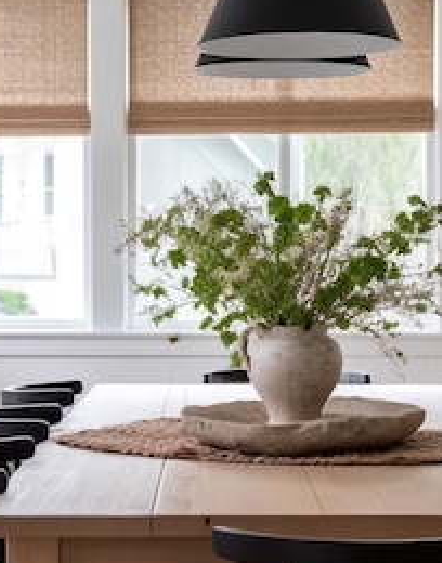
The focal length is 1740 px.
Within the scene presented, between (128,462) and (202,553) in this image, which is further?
(128,462)

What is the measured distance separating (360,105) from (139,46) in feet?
3.05

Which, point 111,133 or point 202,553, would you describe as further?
point 111,133

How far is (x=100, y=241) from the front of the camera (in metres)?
7.15

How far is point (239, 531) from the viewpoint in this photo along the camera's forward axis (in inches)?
107

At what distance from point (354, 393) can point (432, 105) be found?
228cm

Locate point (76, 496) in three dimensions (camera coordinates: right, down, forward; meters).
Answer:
(-0.26, 0.39, 3.13)

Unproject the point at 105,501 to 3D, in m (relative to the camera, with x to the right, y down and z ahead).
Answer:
(-0.21, 0.39, 3.07)

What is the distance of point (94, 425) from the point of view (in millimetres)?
4376

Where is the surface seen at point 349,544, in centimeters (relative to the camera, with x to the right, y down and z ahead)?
(19, 39, 257)

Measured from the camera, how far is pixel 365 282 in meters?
3.75

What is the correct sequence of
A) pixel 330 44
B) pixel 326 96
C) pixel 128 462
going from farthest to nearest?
pixel 326 96 → pixel 330 44 → pixel 128 462

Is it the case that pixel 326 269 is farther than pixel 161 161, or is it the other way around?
pixel 161 161

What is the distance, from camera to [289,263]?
12.4 feet

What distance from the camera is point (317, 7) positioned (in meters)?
3.97

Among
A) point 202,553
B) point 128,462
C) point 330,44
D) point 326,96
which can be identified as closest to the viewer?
point 202,553

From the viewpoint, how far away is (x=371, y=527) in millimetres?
2920

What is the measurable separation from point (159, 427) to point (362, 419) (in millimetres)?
650

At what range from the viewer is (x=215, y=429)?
3.77 metres

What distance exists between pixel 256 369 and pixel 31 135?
3440mm

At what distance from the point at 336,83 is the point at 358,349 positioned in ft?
3.56

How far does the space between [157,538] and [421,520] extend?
45cm

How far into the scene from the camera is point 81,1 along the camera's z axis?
715 centimetres
